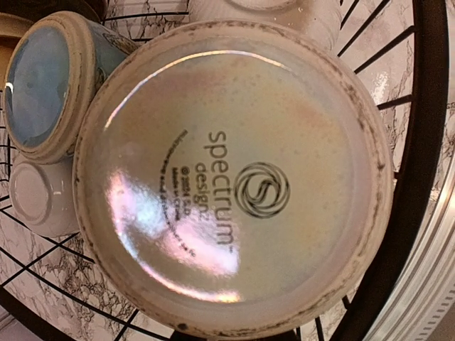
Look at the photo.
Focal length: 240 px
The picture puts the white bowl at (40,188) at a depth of 168 millimetres.
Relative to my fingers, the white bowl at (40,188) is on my left.
